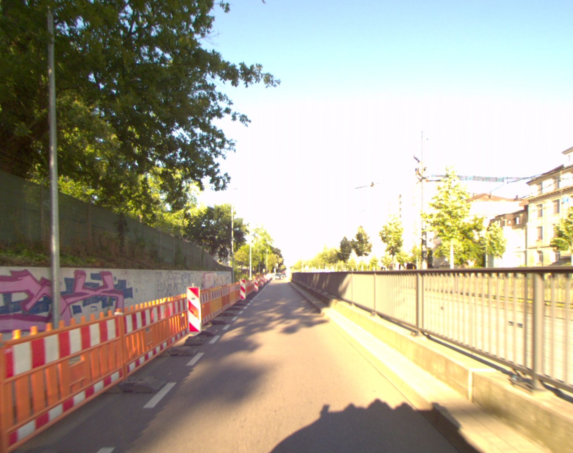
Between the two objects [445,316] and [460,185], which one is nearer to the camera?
[445,316]

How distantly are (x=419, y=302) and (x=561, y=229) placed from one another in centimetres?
3060

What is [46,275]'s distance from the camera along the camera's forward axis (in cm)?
741

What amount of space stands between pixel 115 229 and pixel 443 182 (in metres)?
15.8

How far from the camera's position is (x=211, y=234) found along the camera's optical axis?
7870 cm

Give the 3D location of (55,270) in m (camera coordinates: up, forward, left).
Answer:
(-0.95, 7.52, 4.92)

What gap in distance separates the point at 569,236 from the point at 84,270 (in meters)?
33.3

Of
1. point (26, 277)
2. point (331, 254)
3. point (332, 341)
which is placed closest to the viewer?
point (26, 277)

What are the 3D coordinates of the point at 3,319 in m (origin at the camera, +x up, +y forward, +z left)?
(-1.65, 6.12, 5.02)

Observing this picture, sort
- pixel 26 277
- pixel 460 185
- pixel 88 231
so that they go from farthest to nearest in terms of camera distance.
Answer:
pixel 460 185 → pixel 88 231 → pixel 26 277

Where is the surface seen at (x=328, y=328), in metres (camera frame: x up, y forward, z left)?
(-2.95, 10.14, -1.18)

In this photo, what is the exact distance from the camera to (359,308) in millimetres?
9232

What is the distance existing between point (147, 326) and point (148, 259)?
12622 millimetres

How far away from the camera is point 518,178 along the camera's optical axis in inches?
907

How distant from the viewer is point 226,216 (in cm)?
7209

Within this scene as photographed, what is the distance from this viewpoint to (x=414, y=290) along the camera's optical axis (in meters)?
5.48

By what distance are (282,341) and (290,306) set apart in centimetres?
857

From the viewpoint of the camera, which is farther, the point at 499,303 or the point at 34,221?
the point at 34,221

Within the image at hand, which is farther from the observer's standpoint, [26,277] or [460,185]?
[460,185]

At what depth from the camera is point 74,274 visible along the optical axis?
8.43 meters

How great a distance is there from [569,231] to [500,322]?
32329 millimetres

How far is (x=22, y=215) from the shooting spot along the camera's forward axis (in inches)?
366

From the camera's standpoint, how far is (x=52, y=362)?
3.45m
